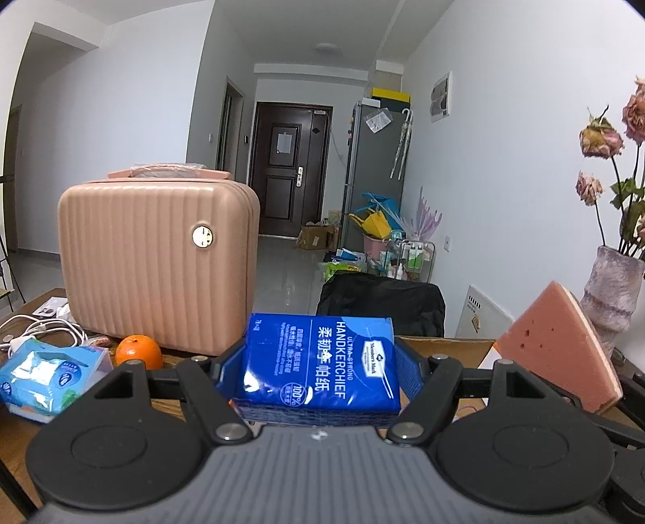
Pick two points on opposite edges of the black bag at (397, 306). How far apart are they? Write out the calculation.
Physical size ≈ 49.8 cm
Edges: (320, 294), (444, 314)
Size in pixels = √((444 − 320)² + (314 − 294)²) = 126 px
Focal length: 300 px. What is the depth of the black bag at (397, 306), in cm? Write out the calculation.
Distance from the camera = focal length × physical size ÷ size in pixels = 300 × 49.8 ÷ 126 = 118.6 cm
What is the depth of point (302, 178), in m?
4.502
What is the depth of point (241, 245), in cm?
35.6
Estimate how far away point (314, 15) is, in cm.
222.7
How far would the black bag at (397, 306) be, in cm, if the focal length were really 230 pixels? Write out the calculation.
Distance from the camera = focal length × physical size ÷ size in pixels = 230 × 49.8 ÷ 126 = 90.9 cm
